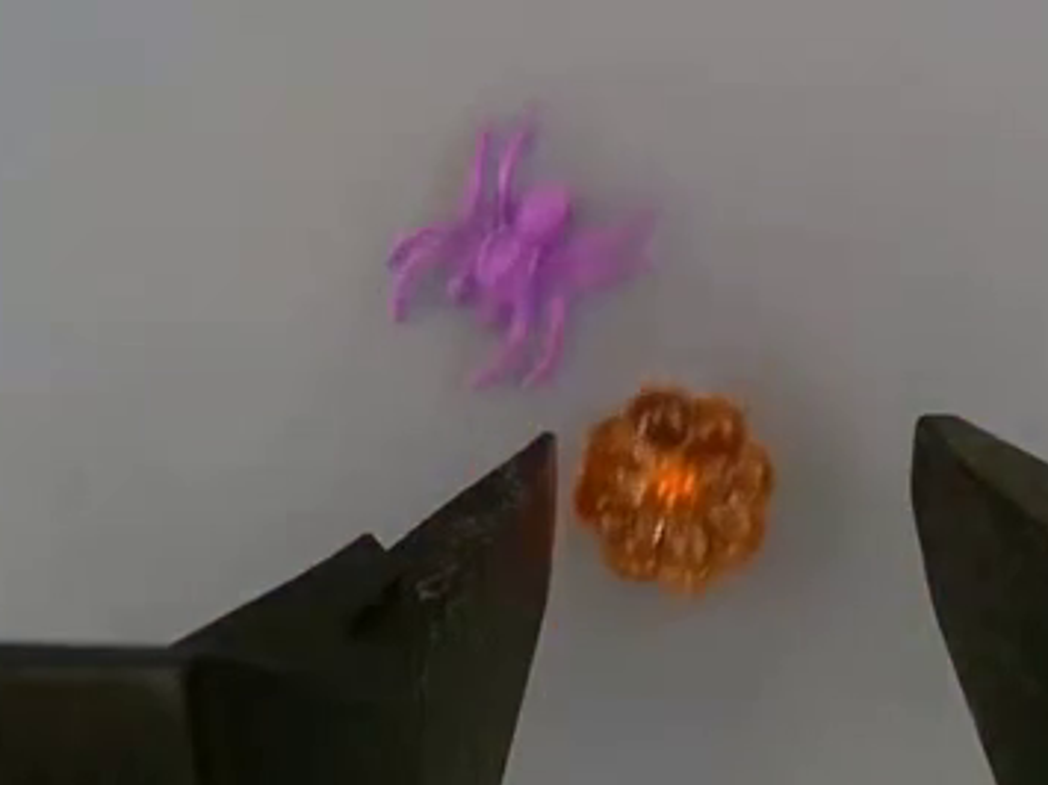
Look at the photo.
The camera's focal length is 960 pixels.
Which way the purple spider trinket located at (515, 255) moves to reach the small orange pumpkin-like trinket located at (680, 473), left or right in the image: right.
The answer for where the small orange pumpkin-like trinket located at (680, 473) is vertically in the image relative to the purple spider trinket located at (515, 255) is down.
